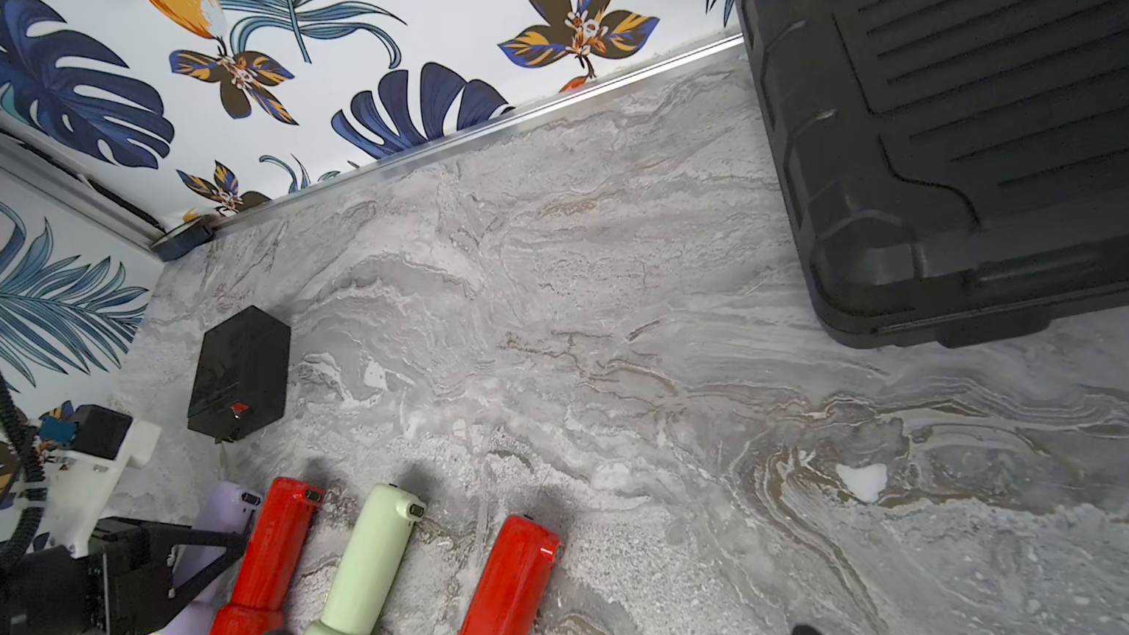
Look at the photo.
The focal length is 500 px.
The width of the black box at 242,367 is 3.3 inches.
